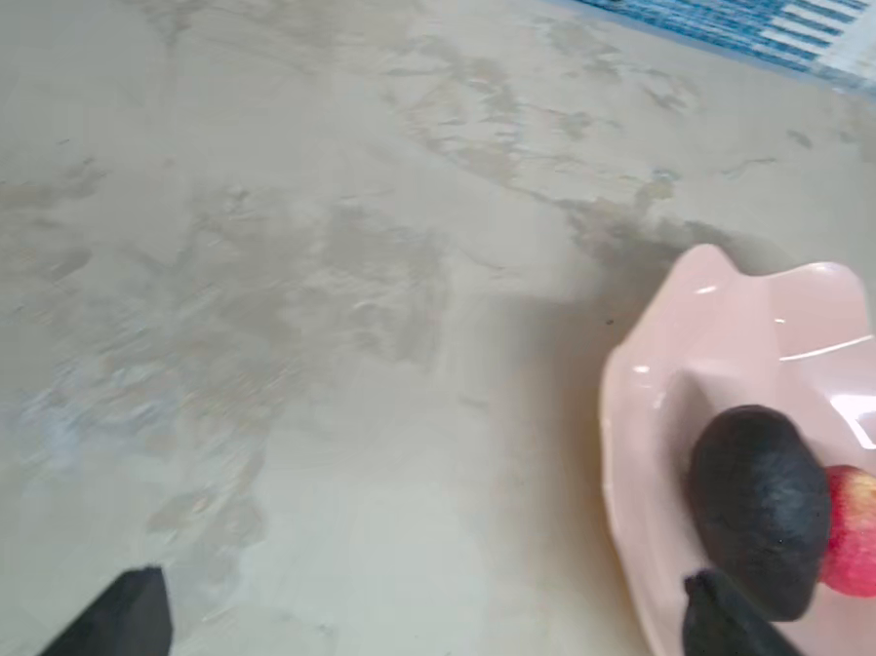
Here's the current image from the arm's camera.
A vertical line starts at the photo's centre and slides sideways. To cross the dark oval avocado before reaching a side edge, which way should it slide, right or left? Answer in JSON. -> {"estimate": "right"}
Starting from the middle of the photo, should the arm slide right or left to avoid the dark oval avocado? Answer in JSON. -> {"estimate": "left"}
